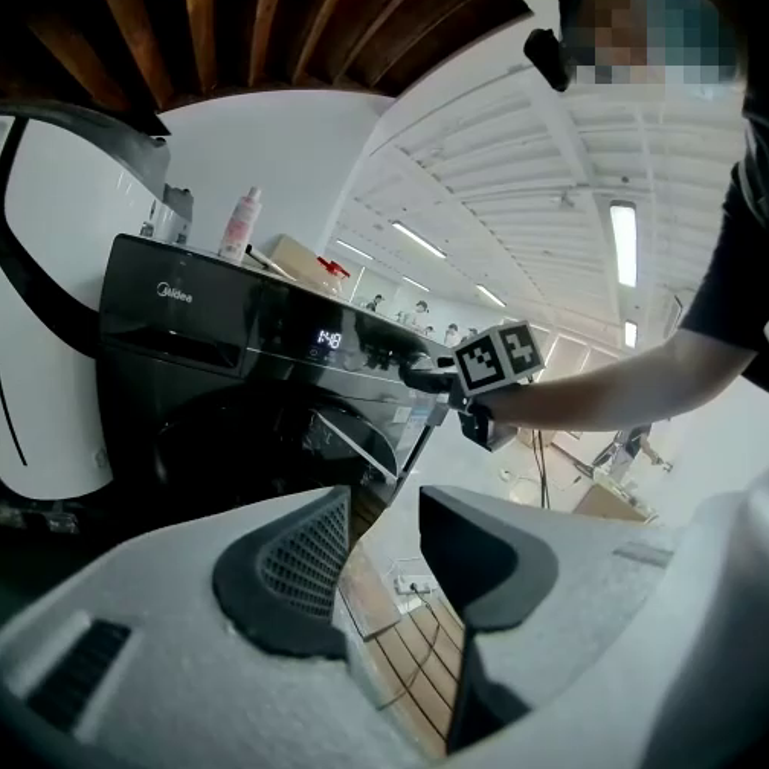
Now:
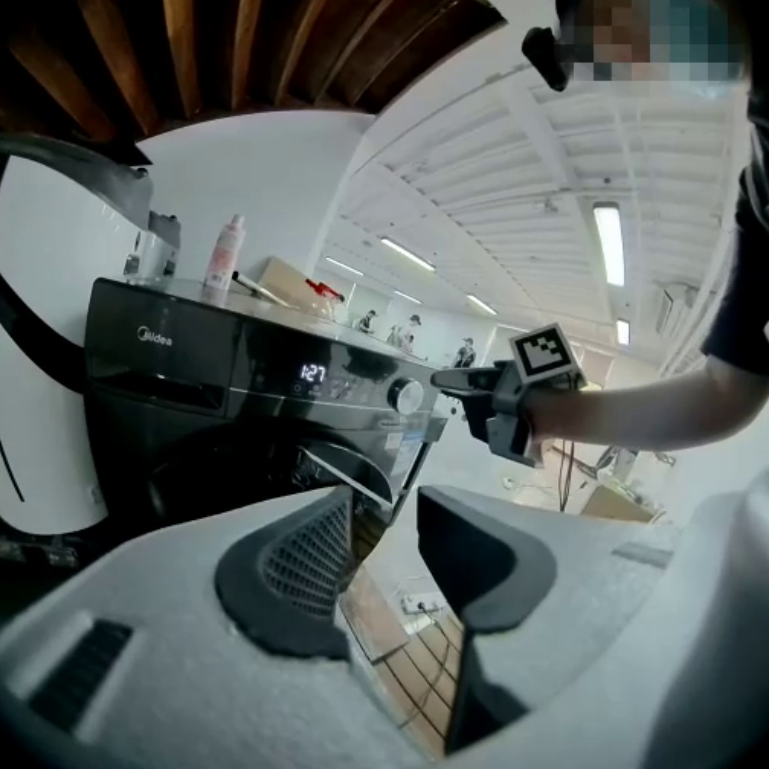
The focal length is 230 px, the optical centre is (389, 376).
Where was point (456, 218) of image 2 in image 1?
[471, 207]
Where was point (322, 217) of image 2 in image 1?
[336, 197]
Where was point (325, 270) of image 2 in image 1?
[335, 253]
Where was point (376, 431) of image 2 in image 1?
[385, 403]
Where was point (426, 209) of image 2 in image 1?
[440, 196]
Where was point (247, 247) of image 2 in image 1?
[261, 223]
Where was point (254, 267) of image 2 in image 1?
[265, 244]
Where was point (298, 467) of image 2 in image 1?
[310, 431]
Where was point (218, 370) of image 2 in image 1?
[235, 328]
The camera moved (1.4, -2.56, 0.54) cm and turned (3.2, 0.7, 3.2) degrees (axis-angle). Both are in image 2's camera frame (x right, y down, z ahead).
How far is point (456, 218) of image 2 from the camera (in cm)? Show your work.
In image 1: (471, 207)
Lens distortion: too large to triangulate
Depth: about 264.3 cm
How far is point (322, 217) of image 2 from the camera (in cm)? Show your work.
In image 1: (336, 197)
Lens distortion: too large to triangulate
Depth: about 148.8 cm
